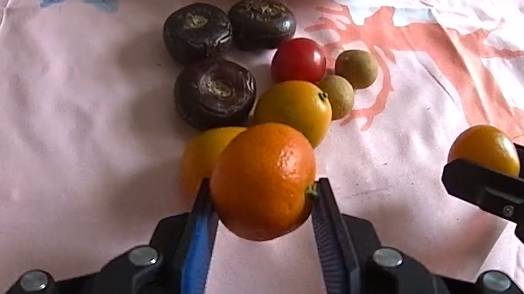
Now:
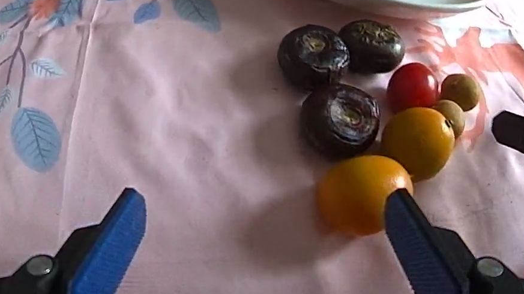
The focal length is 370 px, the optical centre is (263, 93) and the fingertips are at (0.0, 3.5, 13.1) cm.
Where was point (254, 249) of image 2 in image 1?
[120, 215]
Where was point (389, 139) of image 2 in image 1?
[259, 111]
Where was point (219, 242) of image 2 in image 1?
[89, 207]
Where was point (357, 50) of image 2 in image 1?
[242, 26]
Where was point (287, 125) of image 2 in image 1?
[163, 98]
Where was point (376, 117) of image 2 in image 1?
[250, 91]
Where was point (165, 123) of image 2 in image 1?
[54, 97]
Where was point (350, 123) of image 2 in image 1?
[220, 95]
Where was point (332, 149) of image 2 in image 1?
[200, 121]
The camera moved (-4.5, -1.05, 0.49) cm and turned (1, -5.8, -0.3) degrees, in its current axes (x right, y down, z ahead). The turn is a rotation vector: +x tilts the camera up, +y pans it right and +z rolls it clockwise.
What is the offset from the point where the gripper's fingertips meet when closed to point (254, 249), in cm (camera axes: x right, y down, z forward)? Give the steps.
Match in image 1: (120, 215)
Lens distortion: too large to triangulate
Depth by eye ≈ 15.0 cm
Right of the camera ≈ -0.4 cm
Down from the camera ≈ 6.8 cm
From the fingertips = (right, down, depth) - fingertips = (-0.4, 6.8, 15.0) - (0.0, 3.5, 13.1) = (-0.4, 3.3, 1.9) cm
Would closing now pinch that exact spot? no
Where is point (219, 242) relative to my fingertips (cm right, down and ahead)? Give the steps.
Match in image 1: (89, 207)
Lens distortion: too large to triangulate
Depth by eye ≈ 15.0 cm
Right of the camera ≈ -1.9 cm
Down from the camera ≈ 6.5 cm
From the fingertips = (right, down, depth) - fingertips = (-1.9, 6.5, 15.0) - (0.0, 3.5, 13.1) = (-1.9, 3.0, 1.9) cm
Would closing now pinch that exact spot? no
